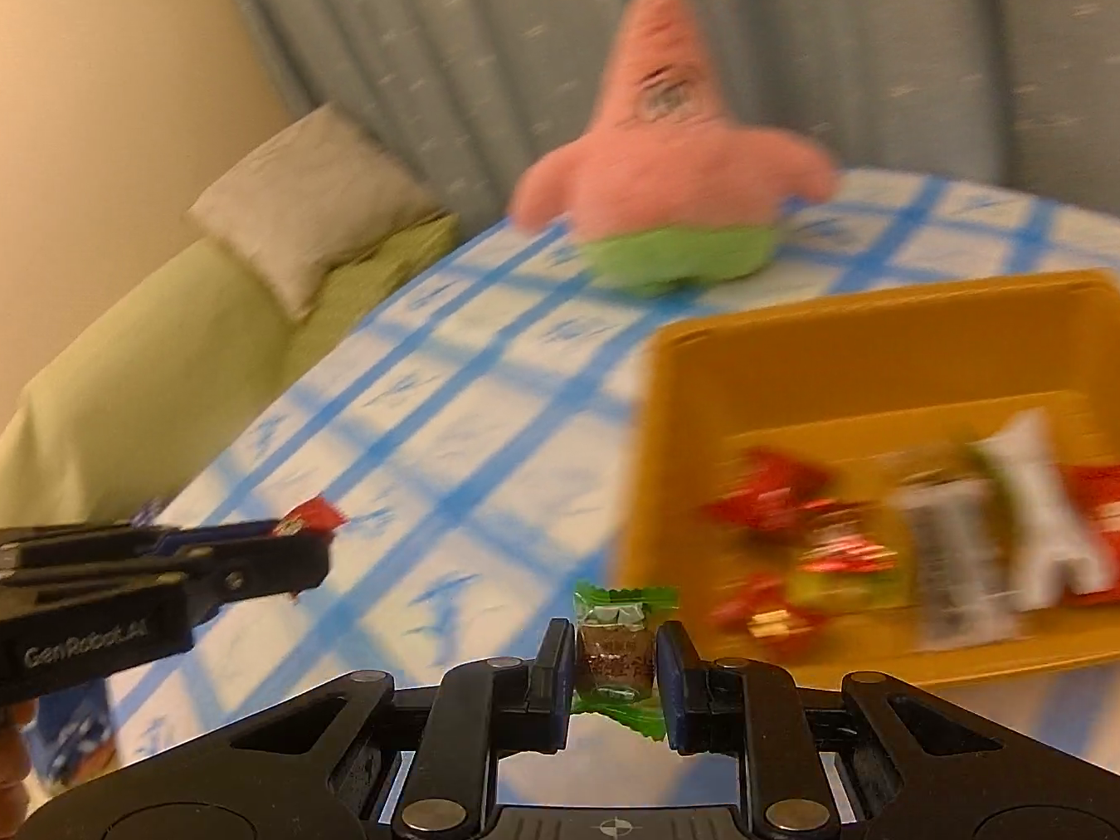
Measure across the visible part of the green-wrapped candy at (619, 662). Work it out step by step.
Actual size ≈ 3.1 cm
Edges: (614, 721), (626, 588)
Size in the image = √((626 − 614)² + (721 − 588)²) = 134 px
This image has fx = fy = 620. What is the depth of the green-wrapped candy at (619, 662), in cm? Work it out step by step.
Distance = focal length × actual size ÷ size in the image = 620 × 3.1 ÷ 134 = 14.3 cm
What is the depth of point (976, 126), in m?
0.45
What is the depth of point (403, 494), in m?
0.41
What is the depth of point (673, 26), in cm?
36.1
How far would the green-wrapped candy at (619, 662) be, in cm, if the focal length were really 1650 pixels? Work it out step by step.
Distance = focal length × actual size ÷ size in the image = 1650 × 3.1 ÷ 134 = 38.2 cm
